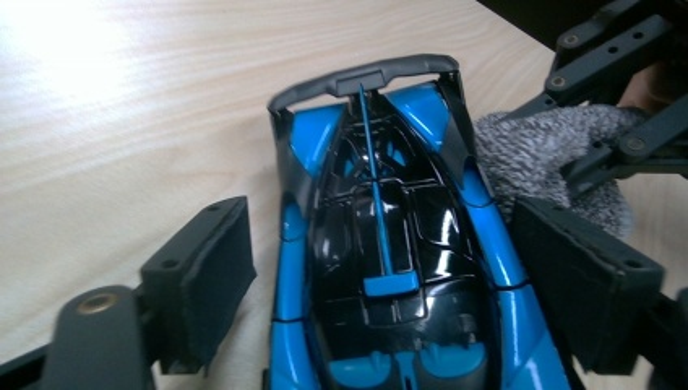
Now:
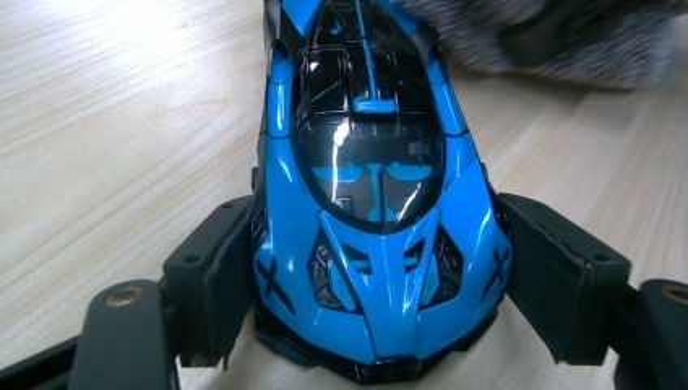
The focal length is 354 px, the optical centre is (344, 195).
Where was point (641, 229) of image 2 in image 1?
hidden
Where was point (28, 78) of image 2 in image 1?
[5, 118]
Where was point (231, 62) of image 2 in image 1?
[237, 133]
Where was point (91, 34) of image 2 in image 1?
[85, 80]
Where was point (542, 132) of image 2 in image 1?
hidden
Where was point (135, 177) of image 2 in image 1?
[136, 249]
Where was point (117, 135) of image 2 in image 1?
[115, 198]
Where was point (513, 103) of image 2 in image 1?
hidden
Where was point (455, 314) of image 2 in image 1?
out of view
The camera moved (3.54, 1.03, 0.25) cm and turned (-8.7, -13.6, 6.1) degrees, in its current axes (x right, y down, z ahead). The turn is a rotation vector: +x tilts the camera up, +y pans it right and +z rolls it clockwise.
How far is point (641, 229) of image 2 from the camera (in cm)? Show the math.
Same point in image 1: hidden, so can't triangulate
Estimated depth ~ 12.7 cm
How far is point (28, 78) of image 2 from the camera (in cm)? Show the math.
Same point in image 1: (5, 118)
Lens distortion: small
Corrected for the turn = (5, 118) rotated by (8.7, 13.6, -6.1) degrees = (123, 106)
Shift in x = 123 - 28 = 95 px
Pixels from centre = 123 - 344 = -221 px
Depth = (focal length * move right - pixels from centre * move ahead) / shift = (354 * 3.54 - (-221) * 0.25) / 95 = (1253.16 - (-55.25)) / 95 = 1308.41 / 95 = 13.8 cm
